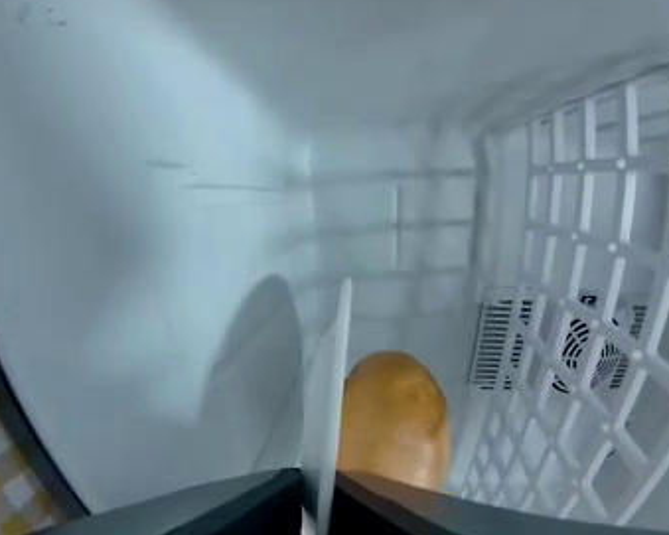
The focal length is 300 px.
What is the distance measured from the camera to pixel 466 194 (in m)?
0.22

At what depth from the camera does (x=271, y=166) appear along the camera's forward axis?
0.16 meters

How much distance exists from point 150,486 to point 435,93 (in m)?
0.20

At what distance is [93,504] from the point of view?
0.04 m

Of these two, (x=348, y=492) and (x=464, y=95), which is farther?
(x=464, y=95)

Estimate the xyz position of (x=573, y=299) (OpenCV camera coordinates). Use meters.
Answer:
(0.135, 0.013, 0.146)

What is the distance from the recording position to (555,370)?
14.7 cm

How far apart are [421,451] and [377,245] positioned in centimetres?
15.6

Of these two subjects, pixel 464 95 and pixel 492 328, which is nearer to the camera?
pixel 464 95

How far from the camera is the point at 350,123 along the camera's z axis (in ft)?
0.65

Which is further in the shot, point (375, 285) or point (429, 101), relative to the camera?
point (375, 285)

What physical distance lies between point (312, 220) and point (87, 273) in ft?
0.63

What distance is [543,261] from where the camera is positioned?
176 mm

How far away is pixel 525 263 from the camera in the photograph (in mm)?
206

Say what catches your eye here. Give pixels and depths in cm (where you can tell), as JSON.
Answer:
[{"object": "fridge", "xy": [129, 147]}, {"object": "round orange food", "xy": [393, 413], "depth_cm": 12.5}, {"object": "wire shelf", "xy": [620, 305]}, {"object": "white plate", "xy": [334, 366]}]

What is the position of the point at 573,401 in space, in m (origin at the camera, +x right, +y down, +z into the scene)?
(0.128, 0.065, 0.125)

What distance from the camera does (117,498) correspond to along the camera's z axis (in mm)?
49

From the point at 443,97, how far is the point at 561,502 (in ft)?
0.76
